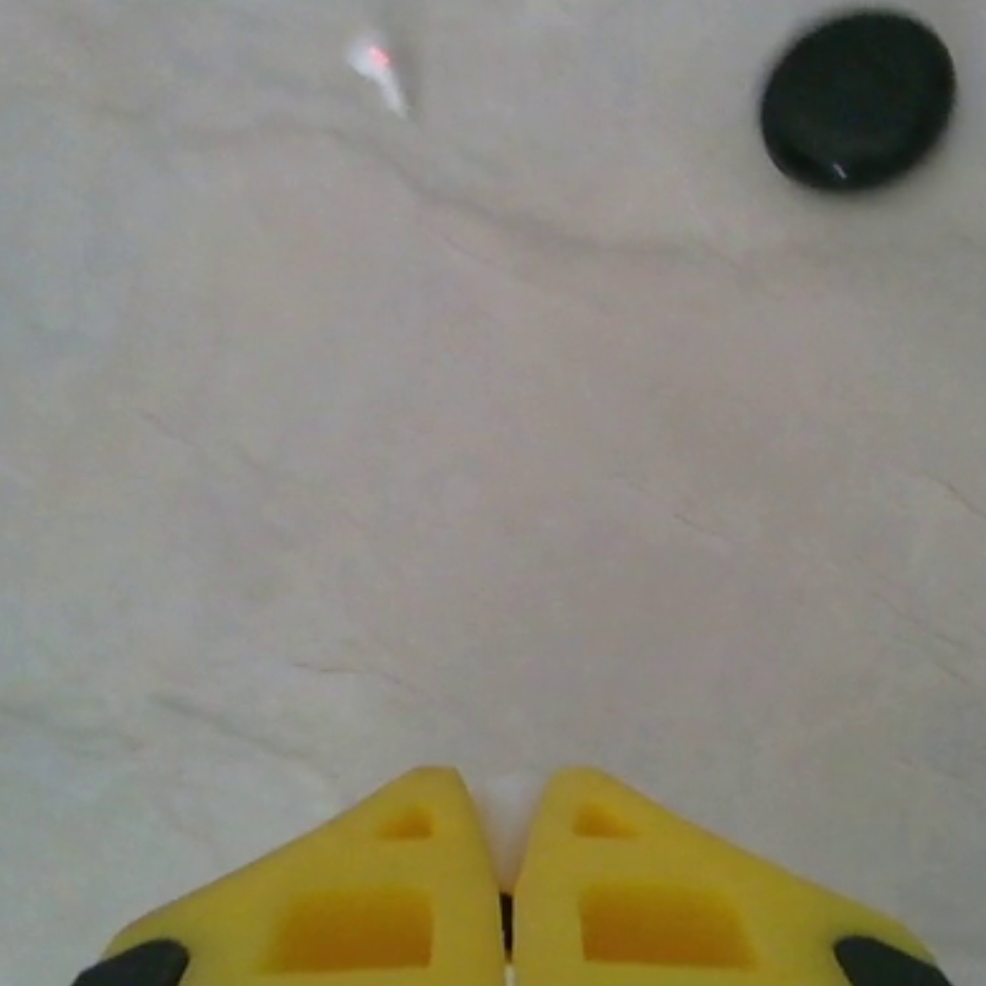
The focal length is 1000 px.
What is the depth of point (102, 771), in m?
0.334
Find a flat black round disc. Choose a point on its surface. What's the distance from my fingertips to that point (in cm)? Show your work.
Where the fingertips would meet: at (505, 833), depth ≈ 9.3 cm
Flat black round disc: at (857, 100), depth ≈ 25.3 cm
Forward = object depth − fingertip depth = 25.3 − 9.3 = 16.0 cm
Right of the fingertips ≈ 9.3 cm
Down from the fingertips ≈ -12.6 cm
Distance = √(forward² + right² + down²) = √(16.0² + 9.3² + (-12.6)²) = 22.4 cm
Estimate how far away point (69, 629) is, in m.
0.350
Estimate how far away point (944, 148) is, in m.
0.260
